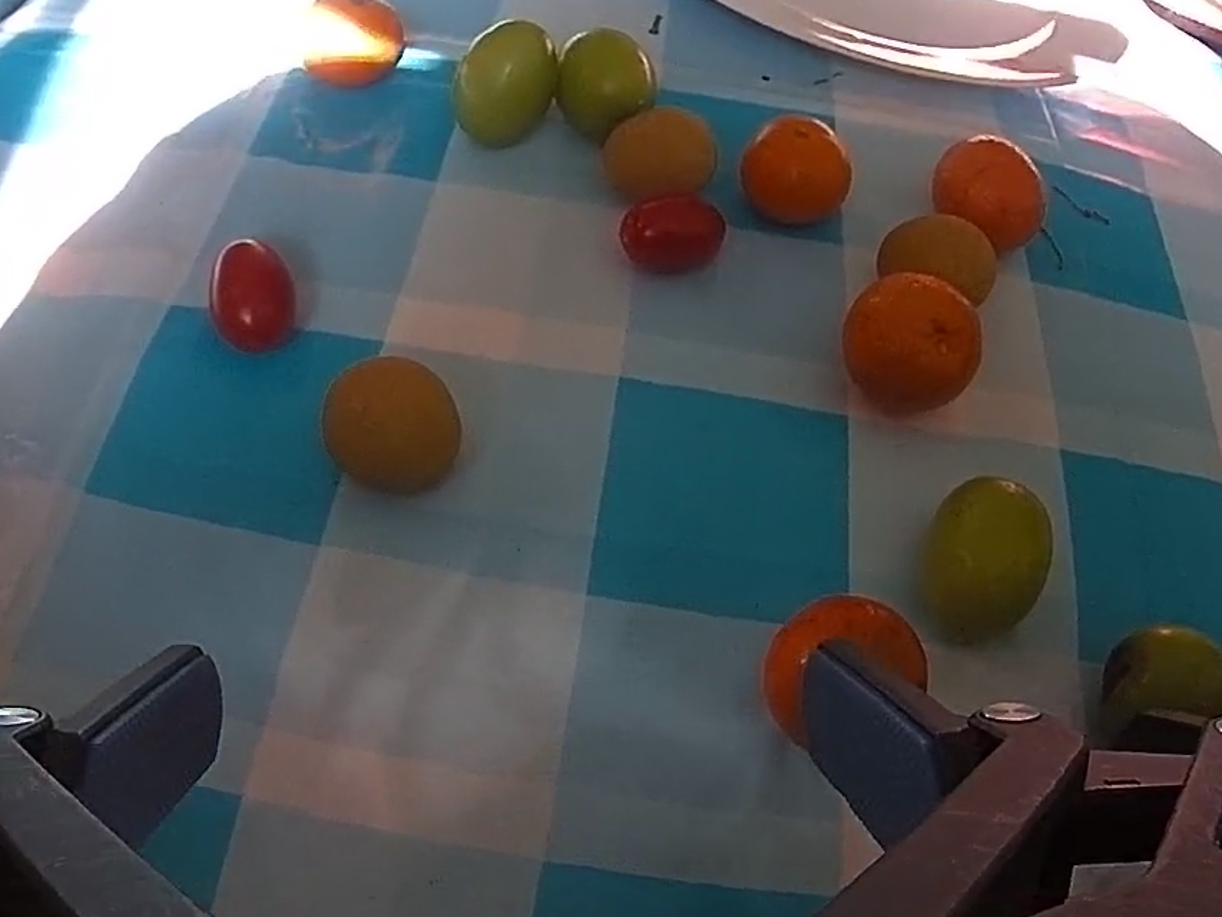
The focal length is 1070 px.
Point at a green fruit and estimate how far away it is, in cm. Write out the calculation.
Pixel: (502, 86)
Opposite edges: (504, 22), (504, 145)
Span in pixels = 145 − 22 = 123 px
Physical span ≈ 3.4 cm
Distance from the camera = focal length × physical span / span in pixels = 1070 × 3.4 / 123 = 29.6 cm
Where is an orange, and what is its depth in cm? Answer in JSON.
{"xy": [987, 176], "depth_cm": 26.6}
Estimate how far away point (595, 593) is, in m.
0.22
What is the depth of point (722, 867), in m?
0.18
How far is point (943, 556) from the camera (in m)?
0.21
